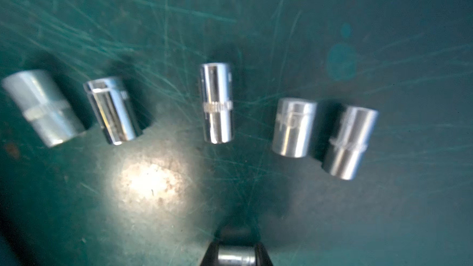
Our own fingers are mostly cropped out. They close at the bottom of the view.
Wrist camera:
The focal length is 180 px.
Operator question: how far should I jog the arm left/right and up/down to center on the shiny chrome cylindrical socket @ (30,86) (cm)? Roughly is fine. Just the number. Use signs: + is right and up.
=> -7, 8
